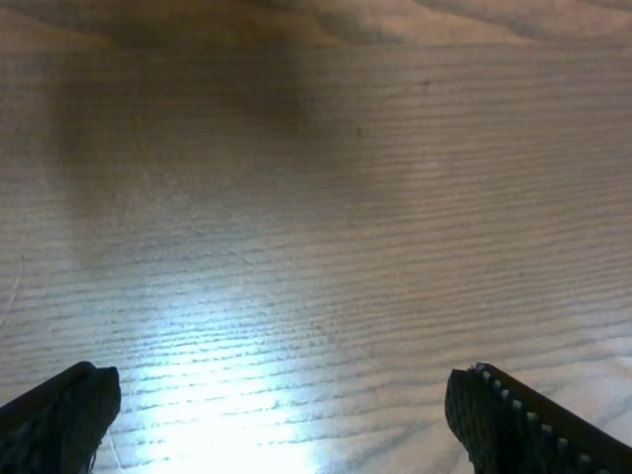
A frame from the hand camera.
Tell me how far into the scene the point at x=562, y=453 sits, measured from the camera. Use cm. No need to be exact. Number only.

7

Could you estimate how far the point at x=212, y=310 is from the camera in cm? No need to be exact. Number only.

17

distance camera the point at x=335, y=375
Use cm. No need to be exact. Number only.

20

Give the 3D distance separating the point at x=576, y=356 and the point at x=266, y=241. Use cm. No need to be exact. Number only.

19

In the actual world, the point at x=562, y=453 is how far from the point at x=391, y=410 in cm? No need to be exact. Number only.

15

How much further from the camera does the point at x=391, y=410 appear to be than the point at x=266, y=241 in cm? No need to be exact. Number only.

3

